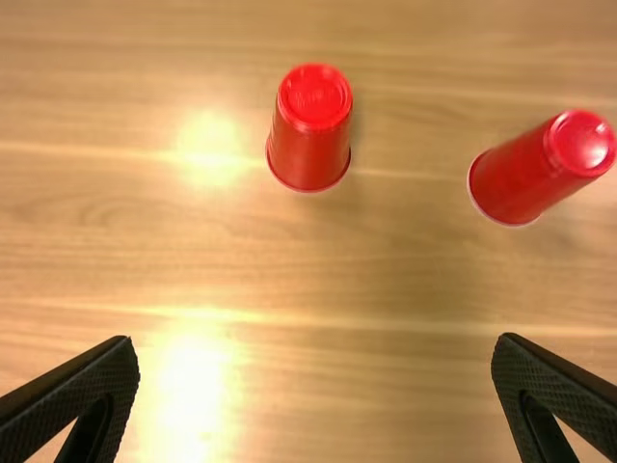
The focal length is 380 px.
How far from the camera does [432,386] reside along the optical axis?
1.227ft

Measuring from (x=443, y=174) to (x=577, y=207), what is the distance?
0.161 meters

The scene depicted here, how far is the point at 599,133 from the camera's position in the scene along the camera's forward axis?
0.320 meters

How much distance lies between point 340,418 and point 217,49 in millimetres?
420

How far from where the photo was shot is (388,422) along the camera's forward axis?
36.4 cm

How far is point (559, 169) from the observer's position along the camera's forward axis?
31.9 centimetres

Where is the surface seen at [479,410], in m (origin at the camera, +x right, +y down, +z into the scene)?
(0.167, 0.180, 0.373)

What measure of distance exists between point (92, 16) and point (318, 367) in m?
0.466

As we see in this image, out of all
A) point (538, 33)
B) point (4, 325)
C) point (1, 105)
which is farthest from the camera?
point (538, 33)

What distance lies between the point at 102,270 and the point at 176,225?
0.084 m

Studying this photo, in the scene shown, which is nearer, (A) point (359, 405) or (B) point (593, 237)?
(A) point (359, 405)

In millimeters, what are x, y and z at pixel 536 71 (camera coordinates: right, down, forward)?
(278, -196, 462)

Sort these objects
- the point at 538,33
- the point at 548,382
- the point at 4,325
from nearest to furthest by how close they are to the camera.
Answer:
the point at 548,382 → the point at 4,325 → the point at 538,33

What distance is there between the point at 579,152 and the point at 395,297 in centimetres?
20.9

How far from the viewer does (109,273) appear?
0.374 metres

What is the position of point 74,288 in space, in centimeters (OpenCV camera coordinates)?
(-23.4, 5.8, 36.8)

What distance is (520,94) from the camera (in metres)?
0.454

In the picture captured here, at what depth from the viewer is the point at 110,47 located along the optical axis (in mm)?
424

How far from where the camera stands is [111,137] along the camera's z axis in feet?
1.322

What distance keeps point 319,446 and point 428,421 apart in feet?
0.358

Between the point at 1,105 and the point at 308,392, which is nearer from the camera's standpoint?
the point at 308,392

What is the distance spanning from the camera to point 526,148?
0.343m

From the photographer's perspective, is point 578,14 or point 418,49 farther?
point 578,14
